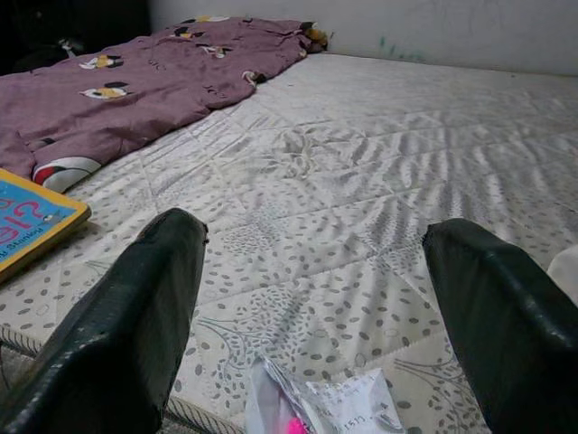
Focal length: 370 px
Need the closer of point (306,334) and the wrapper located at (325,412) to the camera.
Looks like the wrapper located at (325,412).

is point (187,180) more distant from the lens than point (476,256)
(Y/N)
Y

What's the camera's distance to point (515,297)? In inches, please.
It's about 2.5 inches away.

